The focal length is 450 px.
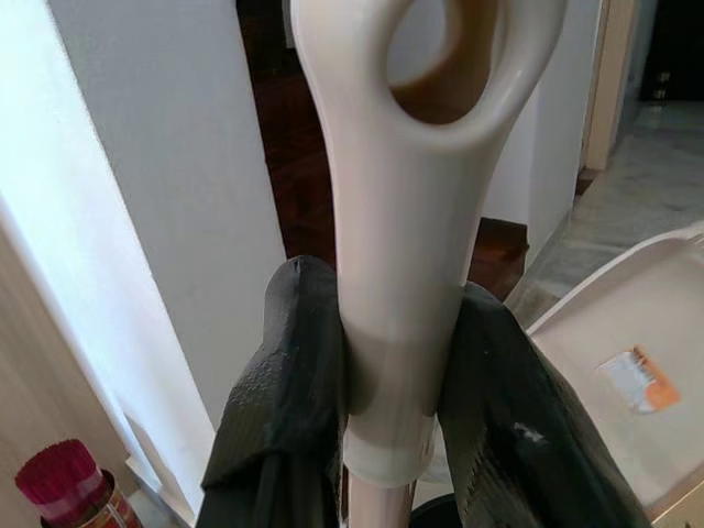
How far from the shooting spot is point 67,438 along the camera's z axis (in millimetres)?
834

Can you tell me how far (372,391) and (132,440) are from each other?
904 millimetres

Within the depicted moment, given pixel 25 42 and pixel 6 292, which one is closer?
pixel 25 42

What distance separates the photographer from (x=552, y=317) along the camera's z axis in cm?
43.1

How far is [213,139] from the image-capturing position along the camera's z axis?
0.41 meters

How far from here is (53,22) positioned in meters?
0.30

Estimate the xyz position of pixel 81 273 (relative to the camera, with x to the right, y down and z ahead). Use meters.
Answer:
(-0.350, 0.016, 0.569)

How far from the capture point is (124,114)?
0.35 meters

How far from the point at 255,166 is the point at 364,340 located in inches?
16.30

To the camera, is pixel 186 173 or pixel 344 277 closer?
pixel 344 277

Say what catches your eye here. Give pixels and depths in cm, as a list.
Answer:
- broom handle (396, 220): 6.1 cm

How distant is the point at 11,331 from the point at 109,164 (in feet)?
1.88

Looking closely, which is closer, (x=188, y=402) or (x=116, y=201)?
(x=116, y=201)

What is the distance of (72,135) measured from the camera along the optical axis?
1.237ft

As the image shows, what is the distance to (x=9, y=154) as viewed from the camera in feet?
1.79

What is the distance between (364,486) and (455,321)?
50mm

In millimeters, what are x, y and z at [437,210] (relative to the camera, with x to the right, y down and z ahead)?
(11, -7, 60)

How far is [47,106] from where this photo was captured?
381 mm
